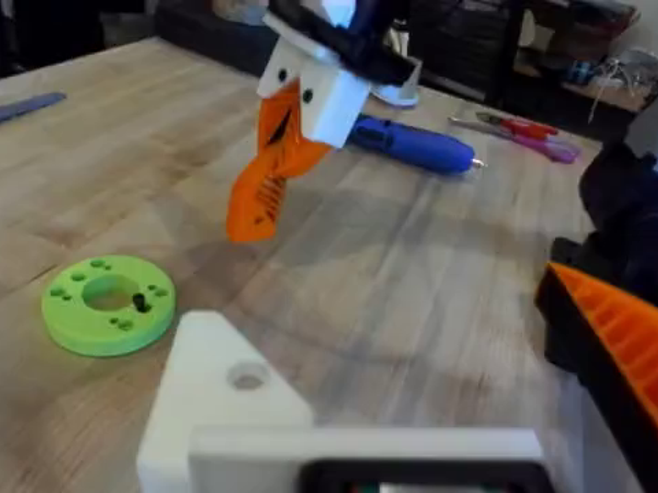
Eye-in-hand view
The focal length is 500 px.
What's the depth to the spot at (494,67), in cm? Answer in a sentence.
Relative to the camera, the spot at (494,67) sits at a depth of 148.8 cm.
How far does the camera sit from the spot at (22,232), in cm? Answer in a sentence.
The spot at (22,232) lies at roughly 41.2 cm from the camera.
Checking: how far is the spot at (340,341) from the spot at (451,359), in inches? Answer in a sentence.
The distance of the spot at (340,341) from the spot at (451,359) is about 3.5 in.
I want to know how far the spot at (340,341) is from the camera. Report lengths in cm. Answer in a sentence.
In camera coordinates, the spot at (340,341) has a depth of 38.4 cm.
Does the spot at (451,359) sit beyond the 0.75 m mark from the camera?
No.
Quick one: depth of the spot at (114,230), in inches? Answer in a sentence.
The distance from the camera to the spot at (114,230) is 17.2 in.
